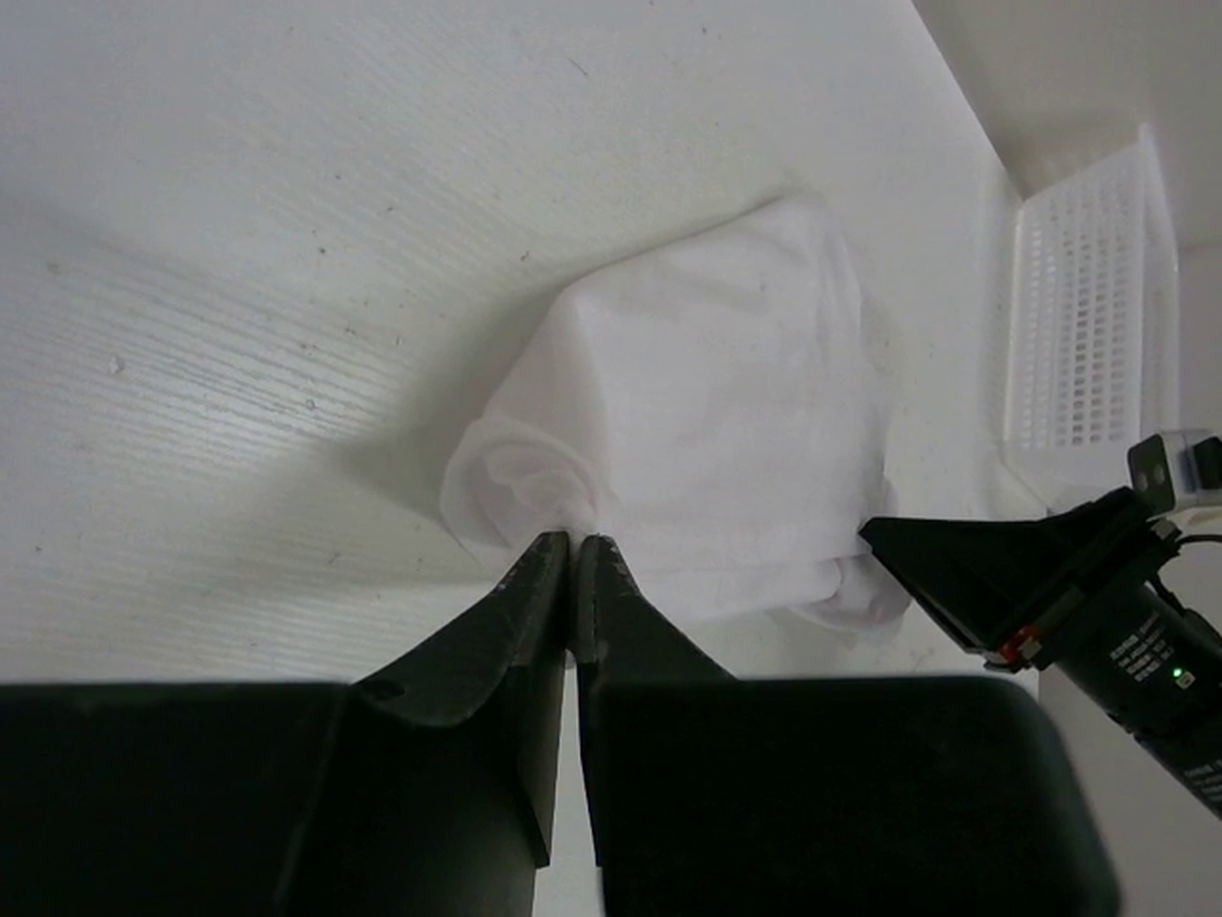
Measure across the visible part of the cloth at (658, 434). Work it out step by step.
Physical span ~ 15.5 cm
Opposite edges: (636, 256), (682, 619)
Span in the image = sqrt((682 - 636)**2 + (619 - 256)**2) = 366 px
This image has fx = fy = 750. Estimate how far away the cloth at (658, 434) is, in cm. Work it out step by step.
Depth = focal length * physical span / span in the image = 750 * 15.5 / 366 = 31.8 cm
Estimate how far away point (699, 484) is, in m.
0.323
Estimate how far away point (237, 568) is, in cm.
19.9
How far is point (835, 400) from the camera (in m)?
0.413
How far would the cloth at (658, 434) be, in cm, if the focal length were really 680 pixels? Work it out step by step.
Depth = focal length * physical span / span in the image = 680 * 15.5 / 366 = 28.8 cm
